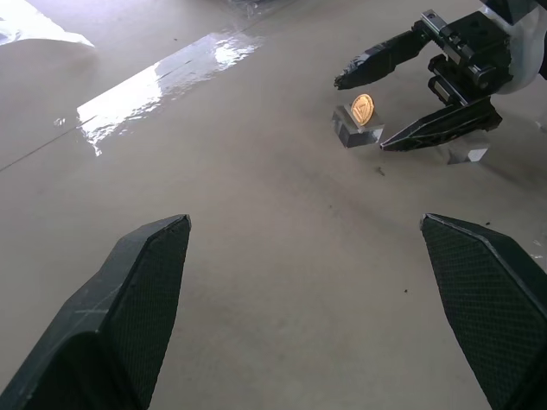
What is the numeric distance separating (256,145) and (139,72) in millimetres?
145

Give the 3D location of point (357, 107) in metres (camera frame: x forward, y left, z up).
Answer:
(0.257, -0.063, 0.073)

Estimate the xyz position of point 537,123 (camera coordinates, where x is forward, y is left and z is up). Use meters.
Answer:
(0.290, -0.225, 0.070)

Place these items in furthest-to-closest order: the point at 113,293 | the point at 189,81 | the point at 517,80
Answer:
1. the point at 189,81
2. the point at 517,80
3. the point at 113,293

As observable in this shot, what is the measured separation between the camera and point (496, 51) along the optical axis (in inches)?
8.45

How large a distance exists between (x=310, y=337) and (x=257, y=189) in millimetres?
107

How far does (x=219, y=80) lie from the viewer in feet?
1.037

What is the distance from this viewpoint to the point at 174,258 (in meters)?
0.086

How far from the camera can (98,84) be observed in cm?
31.0

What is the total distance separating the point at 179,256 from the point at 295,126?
211 mm

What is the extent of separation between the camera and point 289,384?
0.174 metres

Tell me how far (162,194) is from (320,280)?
0.122m

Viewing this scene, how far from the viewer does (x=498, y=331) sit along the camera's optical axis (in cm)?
6.8

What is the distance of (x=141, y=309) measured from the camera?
2.63 inches

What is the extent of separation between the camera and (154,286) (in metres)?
0.072

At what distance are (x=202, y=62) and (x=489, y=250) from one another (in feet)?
1.046

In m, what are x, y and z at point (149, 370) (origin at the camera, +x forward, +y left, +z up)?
(0.067, 0.025, -0.033)

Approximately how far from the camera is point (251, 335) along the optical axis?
0.185m

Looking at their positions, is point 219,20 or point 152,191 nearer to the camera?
point 152,191

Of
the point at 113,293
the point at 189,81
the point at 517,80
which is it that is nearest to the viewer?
the point at 113,293

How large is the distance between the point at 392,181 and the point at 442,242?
0.169 meters

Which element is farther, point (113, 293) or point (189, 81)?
point (189, 81)
